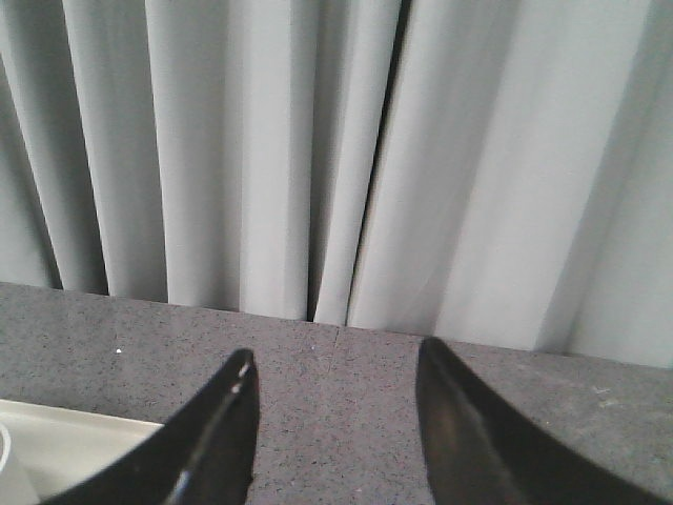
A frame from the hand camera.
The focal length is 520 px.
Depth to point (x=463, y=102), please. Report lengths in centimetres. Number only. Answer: 55.2
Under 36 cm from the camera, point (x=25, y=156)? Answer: no
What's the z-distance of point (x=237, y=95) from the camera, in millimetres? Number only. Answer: 577
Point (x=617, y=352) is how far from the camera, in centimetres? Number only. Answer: 66.0
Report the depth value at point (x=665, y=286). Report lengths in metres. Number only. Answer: 0.603
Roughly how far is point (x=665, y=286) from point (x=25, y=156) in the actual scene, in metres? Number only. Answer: 0.782
